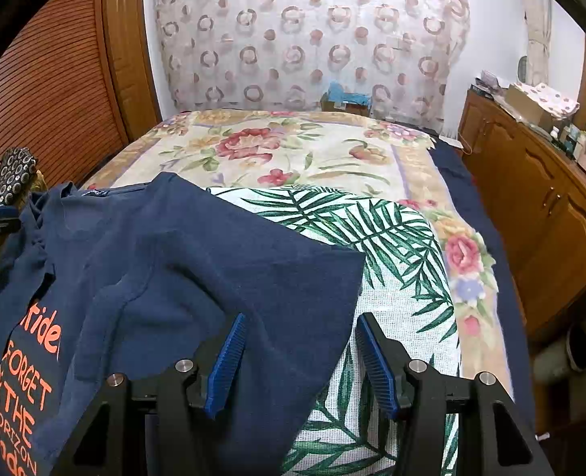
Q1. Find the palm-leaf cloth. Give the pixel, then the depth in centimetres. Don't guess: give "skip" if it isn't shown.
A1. <383, 254>, 17 cm

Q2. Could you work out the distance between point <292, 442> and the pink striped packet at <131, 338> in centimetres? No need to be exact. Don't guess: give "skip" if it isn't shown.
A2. skip

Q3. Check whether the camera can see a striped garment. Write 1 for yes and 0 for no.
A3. 0

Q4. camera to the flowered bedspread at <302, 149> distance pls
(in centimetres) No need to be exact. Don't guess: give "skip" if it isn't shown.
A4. 85 cm

